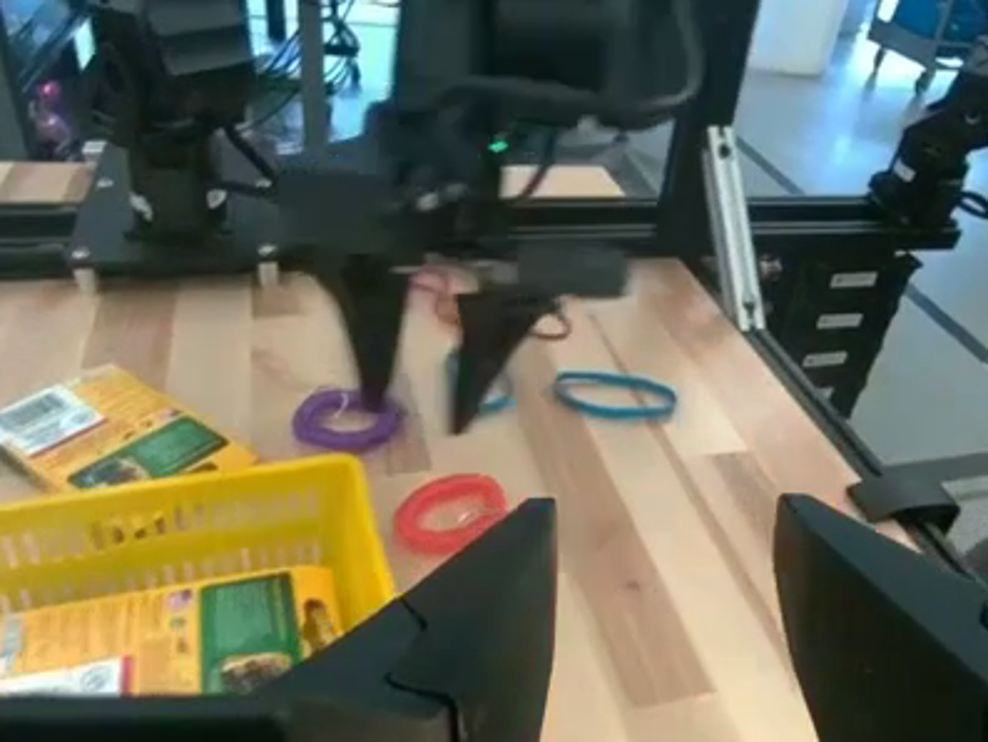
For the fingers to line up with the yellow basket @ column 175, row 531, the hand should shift 17.7 cm left.
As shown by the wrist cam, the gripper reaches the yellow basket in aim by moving down.
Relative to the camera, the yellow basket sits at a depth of 31.2 cm.
